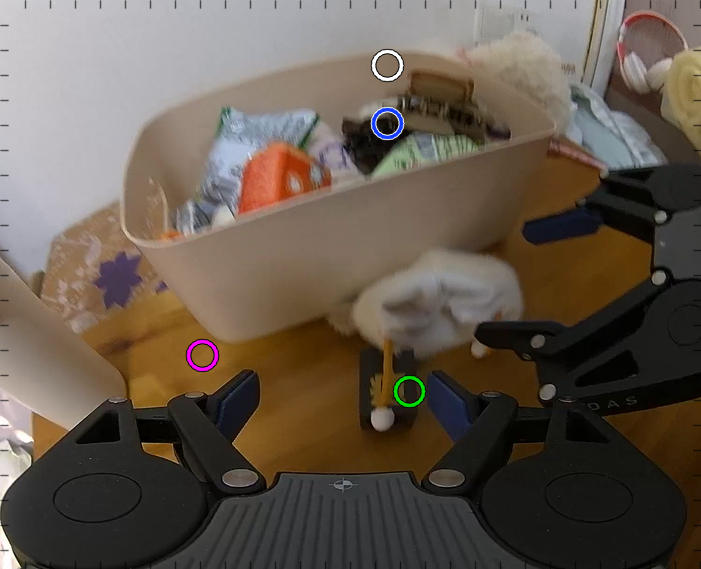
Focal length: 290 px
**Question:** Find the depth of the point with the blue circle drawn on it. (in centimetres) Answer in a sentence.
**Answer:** The camera is 22.2 centimeters from the point with the blue circle drawn on it.

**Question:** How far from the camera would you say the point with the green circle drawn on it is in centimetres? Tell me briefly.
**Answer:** Looks like 17.0 centimeters.

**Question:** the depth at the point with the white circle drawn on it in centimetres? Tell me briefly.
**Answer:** Maybe 24.6 centimeters.

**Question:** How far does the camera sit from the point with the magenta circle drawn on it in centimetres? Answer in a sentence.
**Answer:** That's 19.6 centimeters.

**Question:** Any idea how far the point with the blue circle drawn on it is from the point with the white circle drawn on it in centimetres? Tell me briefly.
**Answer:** Straight line: 9.1 centimeters.

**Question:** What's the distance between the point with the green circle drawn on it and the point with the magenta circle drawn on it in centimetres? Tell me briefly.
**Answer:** Best guess: 14.3 centimeters.

